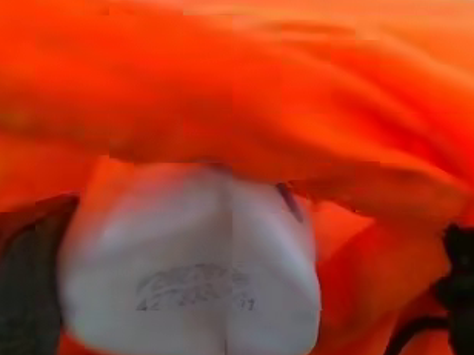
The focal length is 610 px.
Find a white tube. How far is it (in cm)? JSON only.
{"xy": [188, 280], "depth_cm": 9.1}
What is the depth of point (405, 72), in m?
0.095
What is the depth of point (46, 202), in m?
0.093
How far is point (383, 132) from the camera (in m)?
0.093
